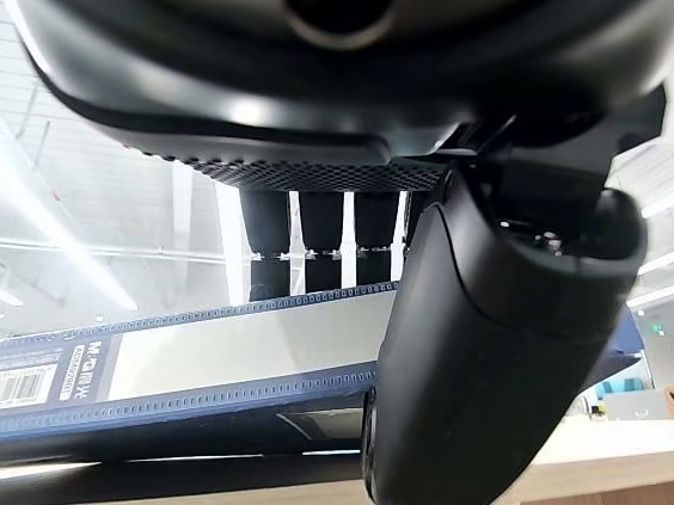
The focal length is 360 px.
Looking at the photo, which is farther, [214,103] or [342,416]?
[342,416]

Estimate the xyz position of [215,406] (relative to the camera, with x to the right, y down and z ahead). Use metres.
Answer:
(-0.035, 0.045, 0.109)

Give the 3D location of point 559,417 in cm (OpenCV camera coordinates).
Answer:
(3.8, 2.8, 5.9)

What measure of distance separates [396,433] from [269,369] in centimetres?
5.2

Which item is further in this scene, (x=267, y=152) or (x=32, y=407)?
(x=32, y=407)

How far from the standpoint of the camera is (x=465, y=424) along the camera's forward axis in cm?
6.3

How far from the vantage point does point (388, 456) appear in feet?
0.24

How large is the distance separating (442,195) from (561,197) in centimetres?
1.8

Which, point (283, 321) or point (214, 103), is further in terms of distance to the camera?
point (283, 321)

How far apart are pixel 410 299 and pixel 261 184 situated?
0.05m

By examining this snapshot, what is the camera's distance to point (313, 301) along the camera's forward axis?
0.12m

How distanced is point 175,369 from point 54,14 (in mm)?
102

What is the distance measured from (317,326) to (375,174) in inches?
2.21

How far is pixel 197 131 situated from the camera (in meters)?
0.06

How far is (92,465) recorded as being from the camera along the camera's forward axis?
0.556ft

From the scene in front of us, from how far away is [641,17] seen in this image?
0.135 ft

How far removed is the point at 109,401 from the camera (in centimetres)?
12.0

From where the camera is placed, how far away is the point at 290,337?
11.7 centimetres

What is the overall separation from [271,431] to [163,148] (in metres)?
0.10

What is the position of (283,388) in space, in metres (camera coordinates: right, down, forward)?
(-0.015, 0.040, 0.106)

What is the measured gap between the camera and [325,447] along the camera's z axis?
15.0cm
